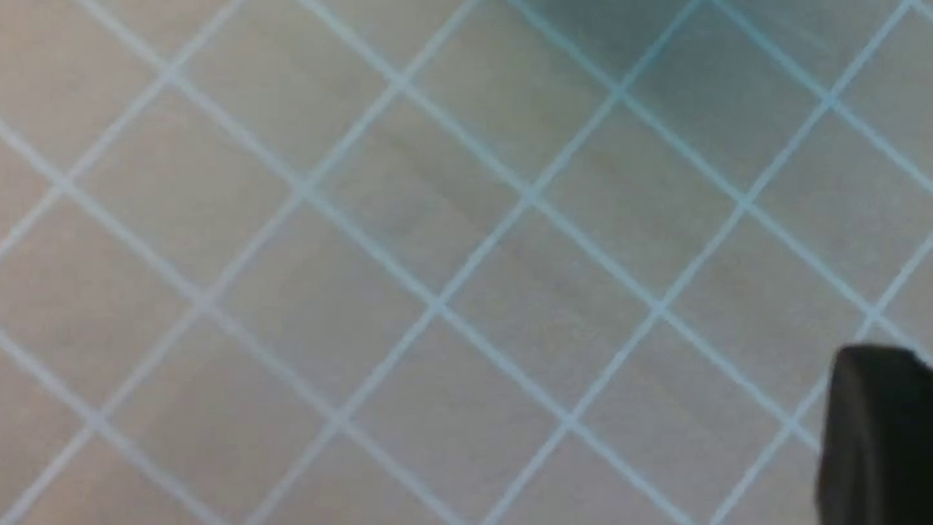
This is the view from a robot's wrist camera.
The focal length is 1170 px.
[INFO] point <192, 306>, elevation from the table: 0.0 centimetres.
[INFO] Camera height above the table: 32.5 centimetres.
